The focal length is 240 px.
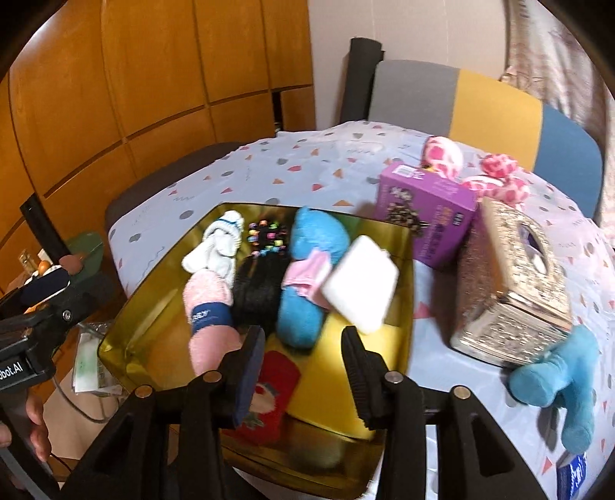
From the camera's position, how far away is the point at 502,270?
143 mm

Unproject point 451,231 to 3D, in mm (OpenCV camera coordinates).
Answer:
(172, -43, 230)

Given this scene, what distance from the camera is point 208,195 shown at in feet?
1.558

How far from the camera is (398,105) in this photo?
0.767m

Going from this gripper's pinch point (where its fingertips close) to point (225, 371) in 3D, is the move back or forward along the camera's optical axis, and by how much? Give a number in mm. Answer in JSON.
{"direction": "back", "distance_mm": 51}

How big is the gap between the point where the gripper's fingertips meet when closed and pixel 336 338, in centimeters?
7.6

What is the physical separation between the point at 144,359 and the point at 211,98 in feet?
3.369

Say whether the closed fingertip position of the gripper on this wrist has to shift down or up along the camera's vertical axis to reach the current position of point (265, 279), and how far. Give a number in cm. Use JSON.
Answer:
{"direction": "up", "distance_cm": 2.6}

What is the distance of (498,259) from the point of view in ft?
0.502

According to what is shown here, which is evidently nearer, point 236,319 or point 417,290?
point 236,319

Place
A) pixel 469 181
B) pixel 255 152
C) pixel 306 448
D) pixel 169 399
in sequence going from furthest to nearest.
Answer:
pixel 255 152 → pixel 469 181 → pixel 306 448 → pixel 169 399

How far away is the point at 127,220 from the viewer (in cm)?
45.5

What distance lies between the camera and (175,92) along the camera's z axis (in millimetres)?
633

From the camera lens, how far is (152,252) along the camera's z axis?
35.3 cm

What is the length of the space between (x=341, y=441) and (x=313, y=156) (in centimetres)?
57.7

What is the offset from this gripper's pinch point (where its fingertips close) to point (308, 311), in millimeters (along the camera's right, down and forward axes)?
(5, 3, 88)

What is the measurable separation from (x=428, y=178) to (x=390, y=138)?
0.481 metres

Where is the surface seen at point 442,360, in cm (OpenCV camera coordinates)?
(14.2, 9.3, 19.6)

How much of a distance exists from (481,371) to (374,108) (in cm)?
107.3

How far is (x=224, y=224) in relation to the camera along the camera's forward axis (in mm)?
301

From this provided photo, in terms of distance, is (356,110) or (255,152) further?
(356,110)

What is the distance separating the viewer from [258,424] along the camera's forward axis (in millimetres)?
135

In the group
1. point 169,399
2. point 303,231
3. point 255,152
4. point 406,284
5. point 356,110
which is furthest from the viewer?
point 356,110

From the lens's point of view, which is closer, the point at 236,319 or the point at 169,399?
the point at 169,399

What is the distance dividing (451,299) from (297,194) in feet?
1.052

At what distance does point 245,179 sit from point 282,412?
0.484 m

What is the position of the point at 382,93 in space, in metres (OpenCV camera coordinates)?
(0.355, -0.774, 0.785)
